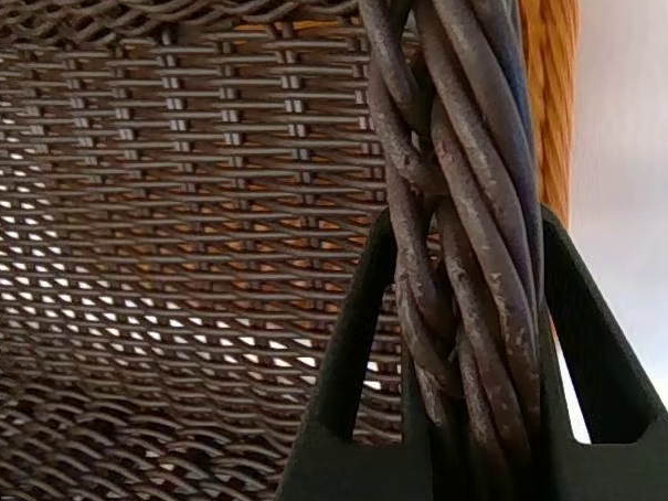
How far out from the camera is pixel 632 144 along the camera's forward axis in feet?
1.115

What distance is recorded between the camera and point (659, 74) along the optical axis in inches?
12.81

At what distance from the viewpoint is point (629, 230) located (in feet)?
1.161

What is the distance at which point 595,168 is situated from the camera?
1.141 ft

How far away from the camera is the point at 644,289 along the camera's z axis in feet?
1.186
